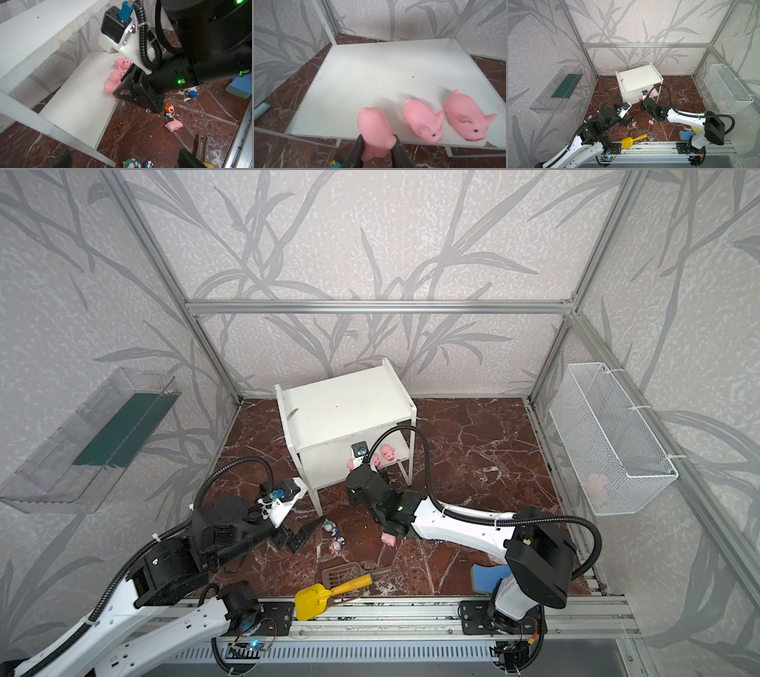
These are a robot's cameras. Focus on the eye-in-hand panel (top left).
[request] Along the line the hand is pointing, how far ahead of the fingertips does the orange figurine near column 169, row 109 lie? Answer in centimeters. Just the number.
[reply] 24.3
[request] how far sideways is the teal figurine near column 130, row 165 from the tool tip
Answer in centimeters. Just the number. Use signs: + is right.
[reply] 1.6
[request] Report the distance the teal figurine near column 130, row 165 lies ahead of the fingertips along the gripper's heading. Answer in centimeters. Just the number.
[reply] 12.4
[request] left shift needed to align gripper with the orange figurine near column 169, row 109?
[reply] nope
